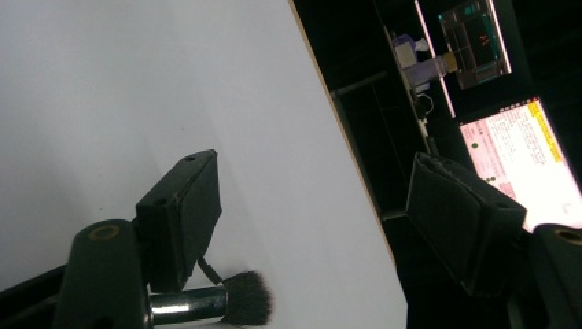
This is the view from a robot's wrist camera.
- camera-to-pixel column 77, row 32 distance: 12.1cm
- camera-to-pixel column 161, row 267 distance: 6.9cm
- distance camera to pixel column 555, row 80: 154.6cm
